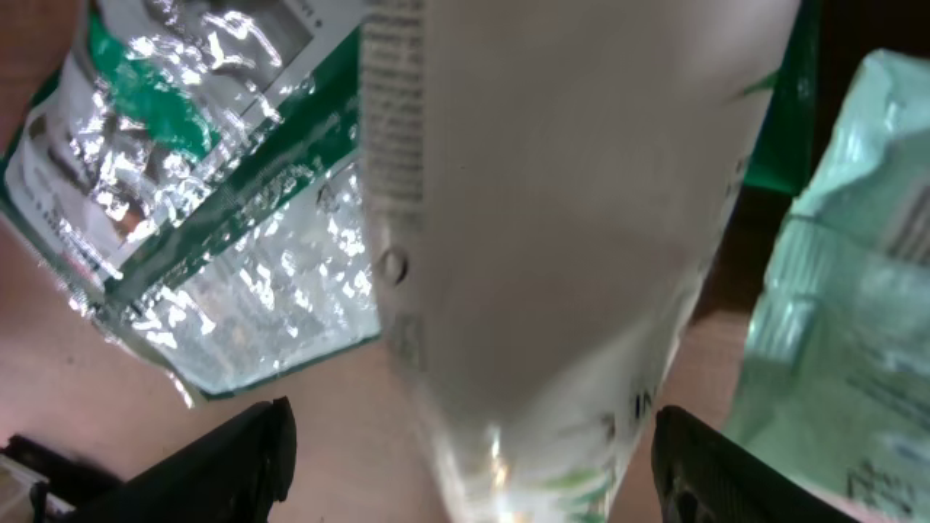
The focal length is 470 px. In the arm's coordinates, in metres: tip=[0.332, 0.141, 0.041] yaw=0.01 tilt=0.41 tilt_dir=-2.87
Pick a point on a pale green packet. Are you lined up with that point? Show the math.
Pale green packet: at (831, 404)
Where the gripper would land: (515, 326)
Error right in the picture ≈ 0.063 m
Error up in the picture ≈ 0.013 m, after correcting for the viewing angle (in raw pixels, the point is below the landing spot)
Picture right, in the arm's axes = (cos(yaw), sin(yaw)) = (cos(0.01), sin(0.01)) = (1.000, 0.010)
Picture up, in the arm's axes = (-sin(yaw), cos(yaw)) = (-0.010, 1.000)
Move = error right * picture right + error up * picture up = 0.063 * (1.000, 0.010) + 0.013 * (-0.010, 1.000) = (0.063, 0.014) m
Goal = tip + move = (0.332, 0.141) + (0.063, 0.014) = (0.395, 0.155) m
Length of the move = sqrt(0.063^2 + 0.014^2) = 0.065 m
Lined up (within 0.02 m)? 0.065 >= 0.02, so no
